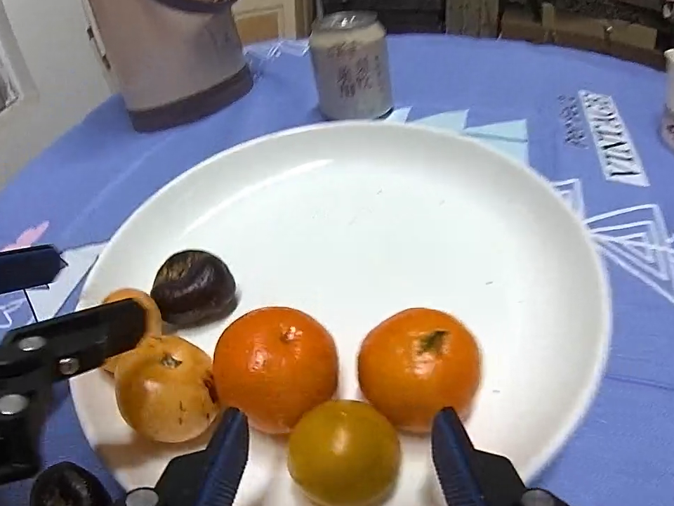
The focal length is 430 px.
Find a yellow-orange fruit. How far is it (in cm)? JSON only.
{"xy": [343, 456], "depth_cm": 12.7}
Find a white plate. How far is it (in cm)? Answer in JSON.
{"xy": [381, 214], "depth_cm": 25.1}
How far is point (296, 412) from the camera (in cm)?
14.8
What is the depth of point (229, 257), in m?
0.247
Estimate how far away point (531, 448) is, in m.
0.128
